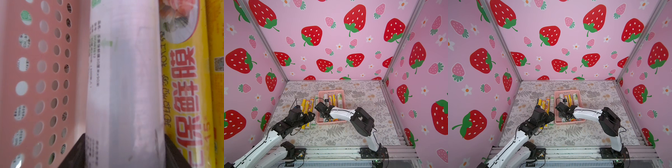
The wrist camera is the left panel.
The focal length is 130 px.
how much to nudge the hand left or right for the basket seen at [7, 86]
Left 7.3 cm

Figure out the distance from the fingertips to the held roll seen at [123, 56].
6.3 cm

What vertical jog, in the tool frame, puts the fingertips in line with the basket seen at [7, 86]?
Up 4.3 cm

